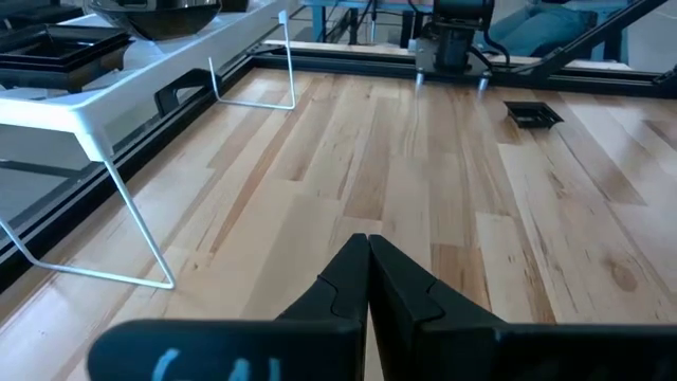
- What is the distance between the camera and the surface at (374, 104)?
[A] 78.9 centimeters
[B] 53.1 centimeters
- B
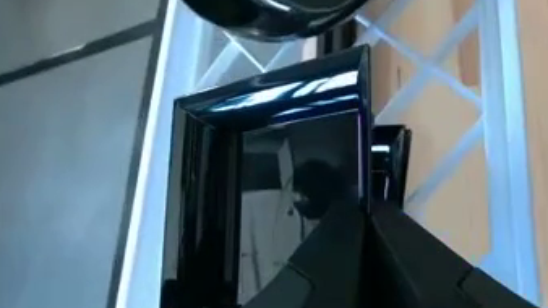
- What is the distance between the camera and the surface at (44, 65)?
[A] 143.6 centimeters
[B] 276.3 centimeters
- B
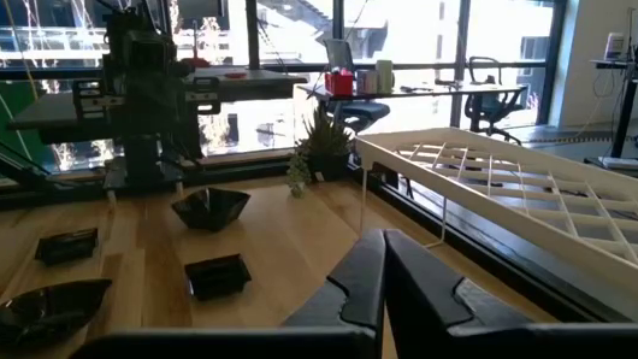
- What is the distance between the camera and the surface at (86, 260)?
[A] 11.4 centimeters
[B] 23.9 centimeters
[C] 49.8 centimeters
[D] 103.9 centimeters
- C
